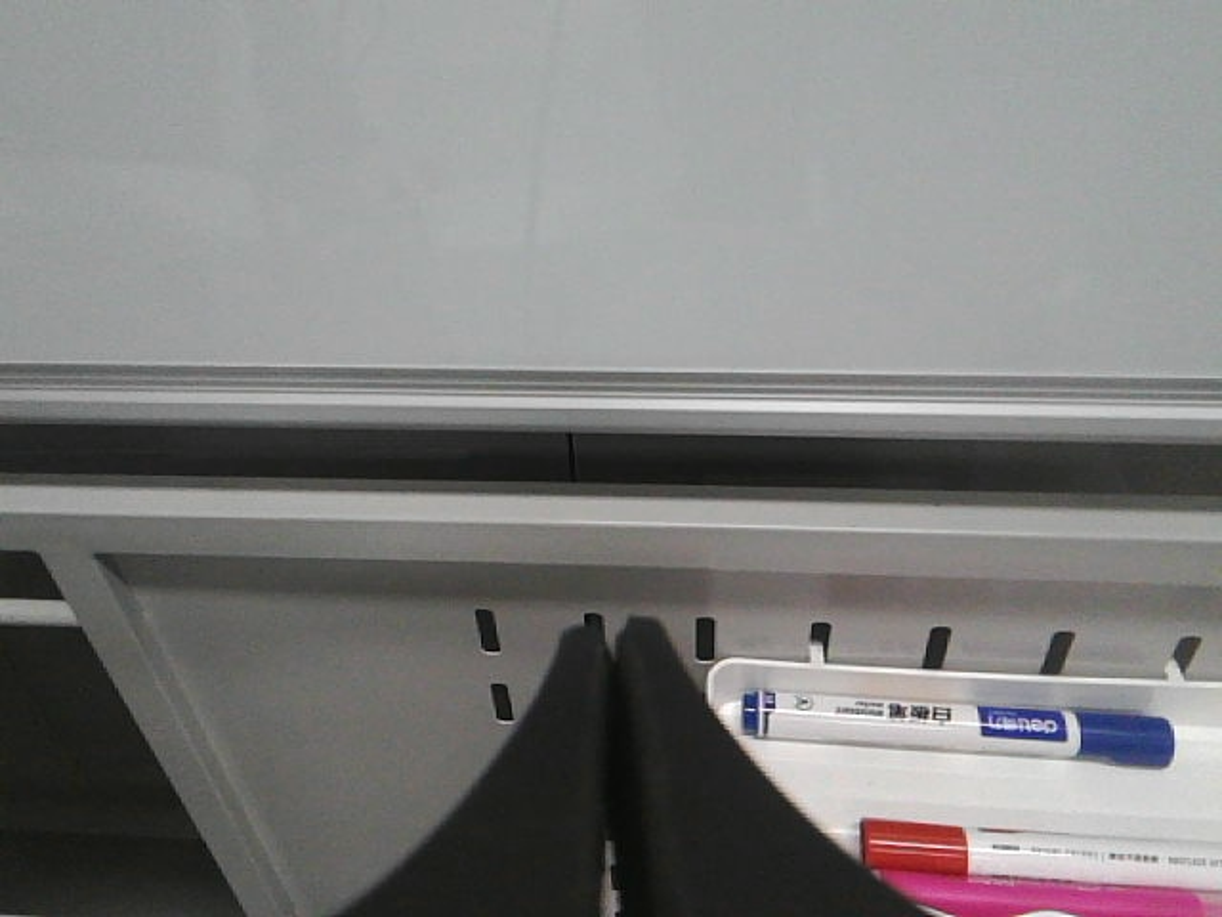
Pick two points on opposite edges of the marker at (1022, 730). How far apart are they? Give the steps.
True span ≈ 14.7 cm
Opposite edges: (744, 710), (1172, 742)
Span in pixels = √((1172 − 744)² + (742 − 710)²) = 429 px
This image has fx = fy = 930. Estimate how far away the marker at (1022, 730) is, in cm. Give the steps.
Distance from the camera = focal length × true span / span in pixels = 930 × 14.7 / 429 = 31.9 cm
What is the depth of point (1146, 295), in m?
0.236
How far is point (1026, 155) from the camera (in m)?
0.217
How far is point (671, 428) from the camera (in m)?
0.273
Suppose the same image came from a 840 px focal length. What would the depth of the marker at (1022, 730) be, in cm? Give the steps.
Distance from the camera = focal length × true span / span in pixels = 840 × 14.7 / 429 = 28.8 cm
